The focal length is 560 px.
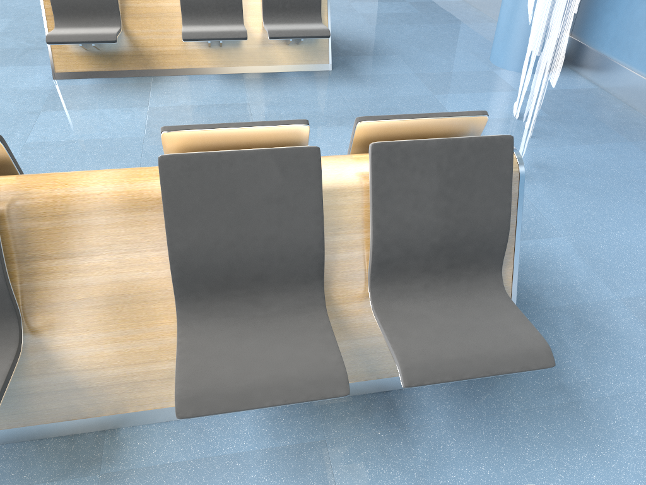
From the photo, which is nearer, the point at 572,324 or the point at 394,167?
the point at 394,167

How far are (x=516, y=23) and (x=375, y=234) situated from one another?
381cm

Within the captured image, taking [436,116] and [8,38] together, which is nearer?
[436,116]

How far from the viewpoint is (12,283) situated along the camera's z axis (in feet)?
5.67

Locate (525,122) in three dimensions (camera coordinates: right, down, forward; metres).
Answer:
(1.49, -0.89, 4.13)

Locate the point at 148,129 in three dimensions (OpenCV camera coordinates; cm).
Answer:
(-119, -77, 381)

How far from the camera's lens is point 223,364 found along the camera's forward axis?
1654mm

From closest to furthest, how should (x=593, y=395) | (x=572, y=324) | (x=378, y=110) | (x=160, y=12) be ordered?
(x=593, y=395), (x=572, y=324), (x=378, y=110), (x=160, y=12)

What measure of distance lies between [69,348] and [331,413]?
0.92 meters

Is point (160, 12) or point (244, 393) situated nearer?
point (244, 393)

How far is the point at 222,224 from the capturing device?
173 centimetres

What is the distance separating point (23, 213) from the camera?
1.68 metres

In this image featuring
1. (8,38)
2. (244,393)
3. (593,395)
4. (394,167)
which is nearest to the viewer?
(244,393)

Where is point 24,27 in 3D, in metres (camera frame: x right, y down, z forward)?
(-2.97, -2.13, 5.56)

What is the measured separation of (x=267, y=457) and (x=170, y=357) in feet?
1.53

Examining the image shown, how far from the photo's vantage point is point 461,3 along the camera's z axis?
22.9 ft

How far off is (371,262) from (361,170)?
310 mm

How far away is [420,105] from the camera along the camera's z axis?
4.31 m

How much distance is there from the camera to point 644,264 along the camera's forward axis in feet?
9.14

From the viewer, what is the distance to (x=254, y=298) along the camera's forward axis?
186cm

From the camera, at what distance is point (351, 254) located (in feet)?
6.30

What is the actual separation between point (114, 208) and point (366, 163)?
82cm

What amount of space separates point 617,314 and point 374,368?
3.94 feet
